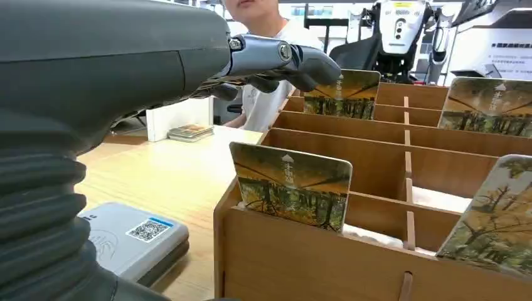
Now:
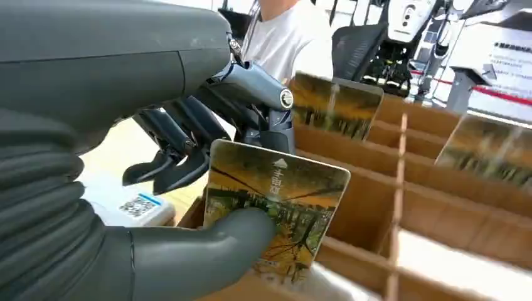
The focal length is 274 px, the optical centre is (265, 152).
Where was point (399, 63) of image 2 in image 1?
[399, 74]
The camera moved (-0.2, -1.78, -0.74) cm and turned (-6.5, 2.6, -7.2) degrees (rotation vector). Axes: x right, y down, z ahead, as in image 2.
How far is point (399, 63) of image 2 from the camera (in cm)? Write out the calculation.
Same point in image 1: (399, 74)
Lens distortion: small
Corrected for the turn = (399, 74) rotated by (6.5, -2.6, 7.2) degrees = (399, 59)
Disparity in y = 59 - 63 = -4 px, too small to triangulate
Depth by eye: about 161.5 cm
